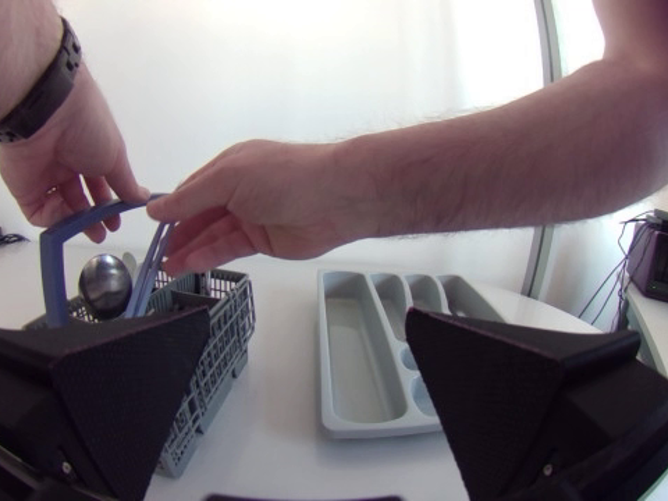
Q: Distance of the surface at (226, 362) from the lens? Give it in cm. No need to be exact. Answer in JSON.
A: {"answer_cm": 31}
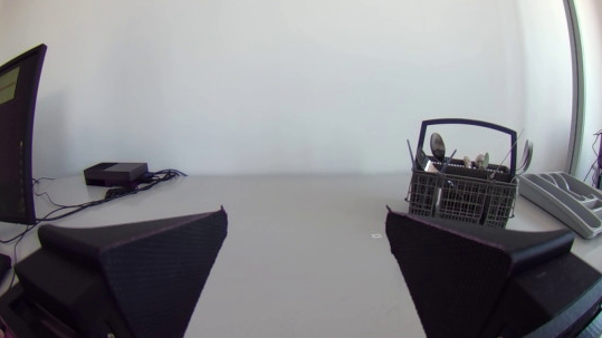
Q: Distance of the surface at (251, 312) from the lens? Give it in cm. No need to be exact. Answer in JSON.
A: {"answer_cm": 27}
